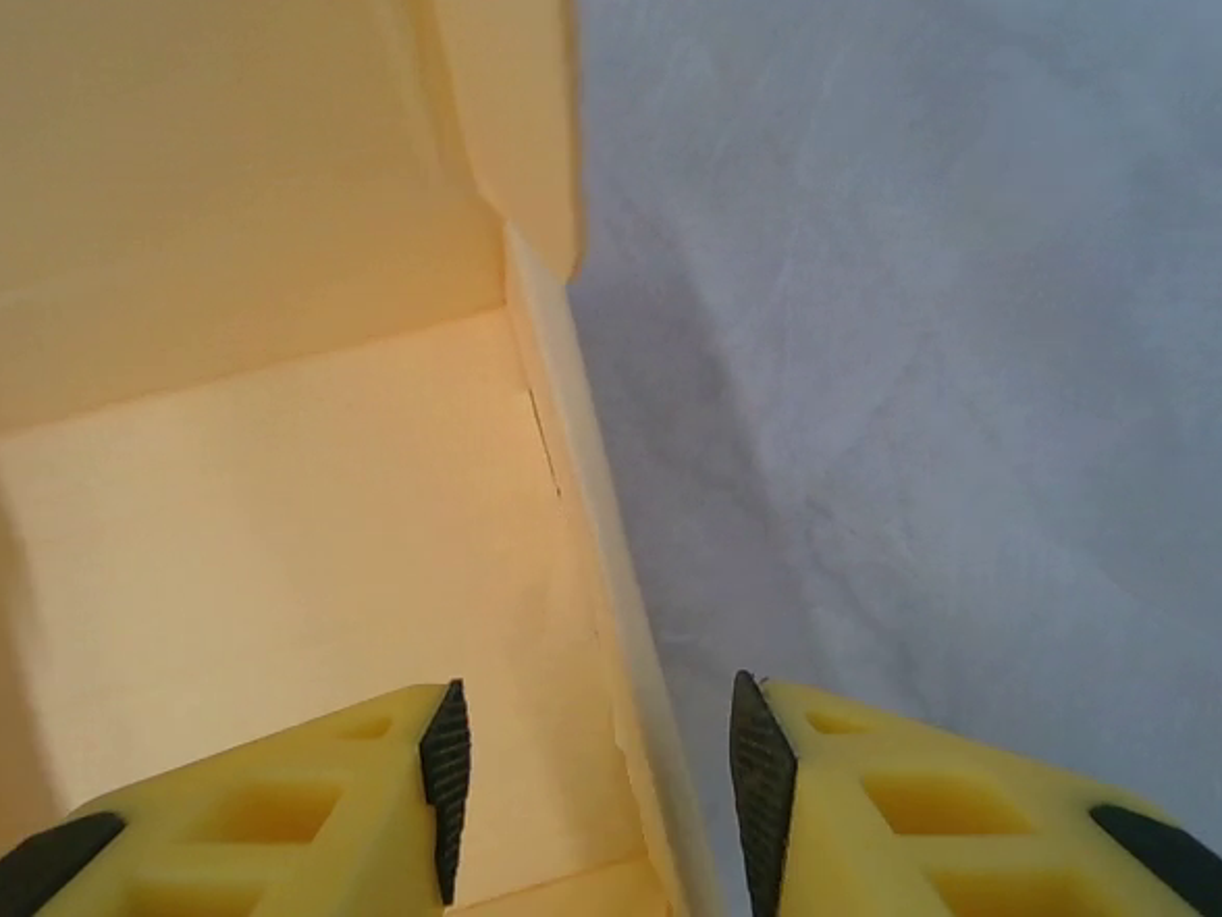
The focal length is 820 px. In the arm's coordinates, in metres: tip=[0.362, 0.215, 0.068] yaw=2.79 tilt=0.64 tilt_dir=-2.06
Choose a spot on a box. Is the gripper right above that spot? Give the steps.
Box: at (269, 468)
Where the gripper would land: (572, 673)
Gap right in the picture: about -0.054 m
Gap up in the picture: about 0.037 m
Picture right, in the arm's axes = (cos(yaw), sin(yaw)) = (cos(2.79), sin(2.79)) = (-0.939, 0.344)
Picture up, in the arm's axes = (-sin(yaw), cos(yaw)) = (-0.344, -0.939)
Move = gap right * picture right + gap up * picture up = -0.054 * (-0.939, 0.344) + 0.037 * (-0.344, -0.939) = (0.038, -0.053) m
New position = tip + move = (0.362, 0.215) + (0.038, -0.053) = (0.400, 0.162) m
Distance to move = sqrt(0.038^2 + (-0.053)^2) = 0.065 m
Lined up (within 0.02 m)? 0.065 >= 0.02, so no
